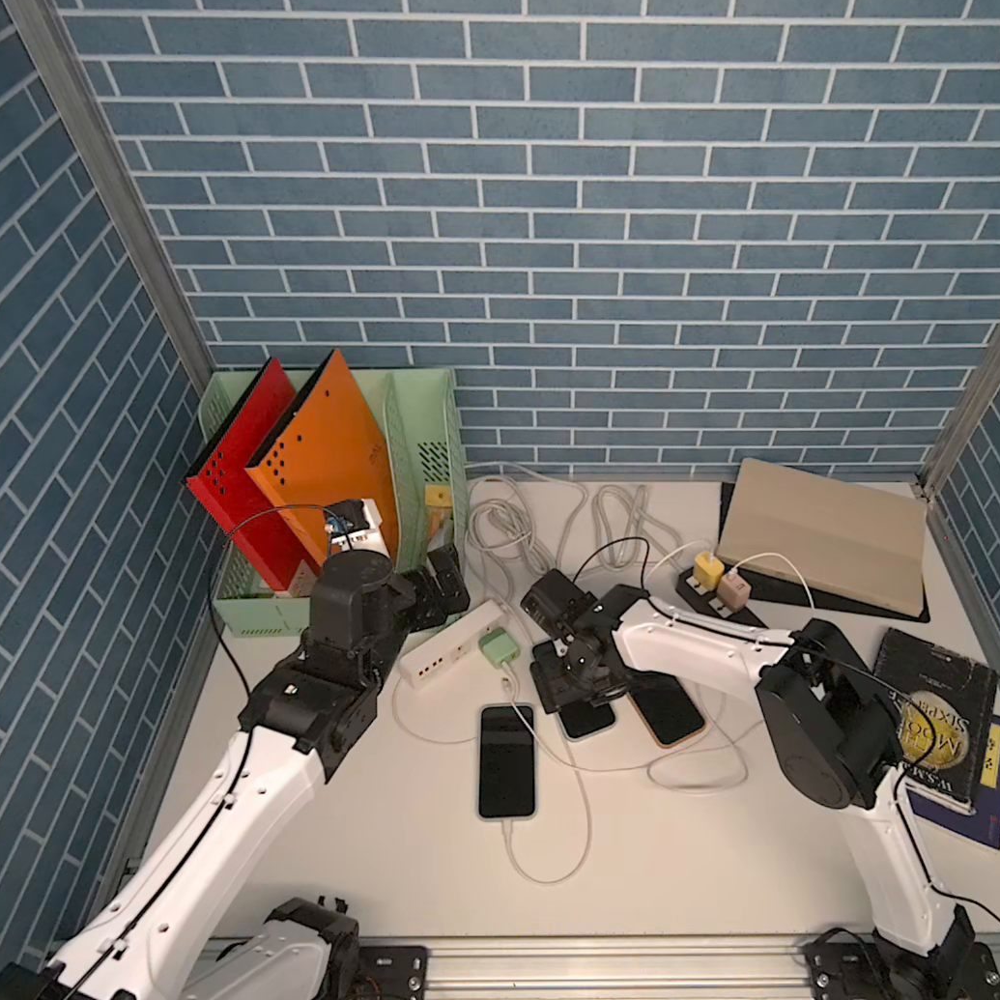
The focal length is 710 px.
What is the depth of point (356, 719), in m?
0.553
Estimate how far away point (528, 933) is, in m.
0.789
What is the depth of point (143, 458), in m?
0.947
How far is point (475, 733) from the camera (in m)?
0.936
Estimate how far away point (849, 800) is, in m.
0.554
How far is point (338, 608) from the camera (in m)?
0.548
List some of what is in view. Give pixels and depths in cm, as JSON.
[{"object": "white cable of left phone", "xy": [579, 775], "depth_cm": 90.5}, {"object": "mint green file rack", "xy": [225, 391], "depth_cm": 100.3}, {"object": "red file folder", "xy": [220, 474], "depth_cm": 84.2}, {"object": "black phone", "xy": [506, 743], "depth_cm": 91.6}, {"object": "aluminium base rail", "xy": [480, 988], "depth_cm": 76.5}]
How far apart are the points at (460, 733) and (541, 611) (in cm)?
25.1
